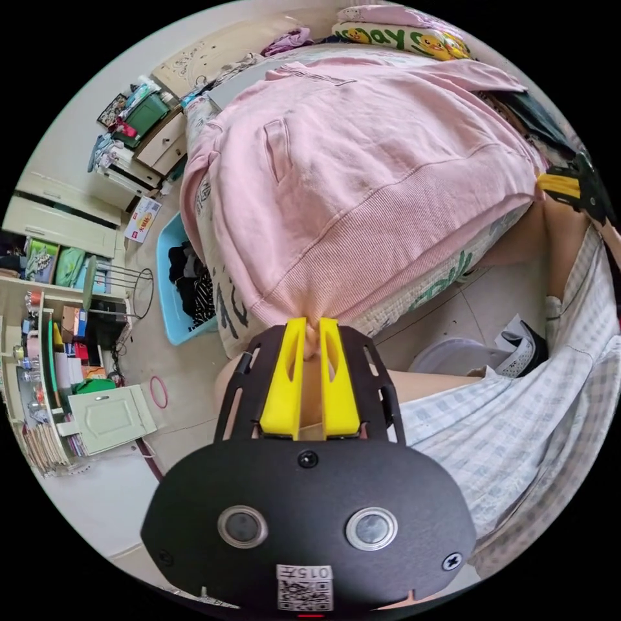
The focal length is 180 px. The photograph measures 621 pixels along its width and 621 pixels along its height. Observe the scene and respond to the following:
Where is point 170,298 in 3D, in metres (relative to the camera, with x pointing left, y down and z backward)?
(0.599, -0.078, -0.627)

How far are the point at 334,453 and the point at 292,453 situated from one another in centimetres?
1.3

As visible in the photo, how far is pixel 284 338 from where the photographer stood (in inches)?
4.10

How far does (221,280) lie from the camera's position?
0.854 feet

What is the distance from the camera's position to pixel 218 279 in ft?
0.881

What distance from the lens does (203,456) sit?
4.3 centimetres

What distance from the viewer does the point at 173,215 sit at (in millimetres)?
1046

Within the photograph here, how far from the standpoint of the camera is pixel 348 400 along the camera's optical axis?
0.070 meters

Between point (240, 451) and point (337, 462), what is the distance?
0.031 meters

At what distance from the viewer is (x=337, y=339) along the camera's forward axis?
10.3 cm

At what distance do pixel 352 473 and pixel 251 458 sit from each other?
3.1 centimetres

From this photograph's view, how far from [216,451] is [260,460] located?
0.016 meters

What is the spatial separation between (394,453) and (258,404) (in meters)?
0.054

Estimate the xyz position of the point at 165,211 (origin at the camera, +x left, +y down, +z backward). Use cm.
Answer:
(124.7, -90.0, -108.2)

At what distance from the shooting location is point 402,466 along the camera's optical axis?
41mm

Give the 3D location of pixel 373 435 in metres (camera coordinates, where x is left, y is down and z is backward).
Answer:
(-0.022, 0.043, -0.056)

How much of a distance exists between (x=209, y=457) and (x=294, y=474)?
0.028 meters

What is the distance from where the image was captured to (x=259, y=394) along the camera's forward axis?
0.071 meters
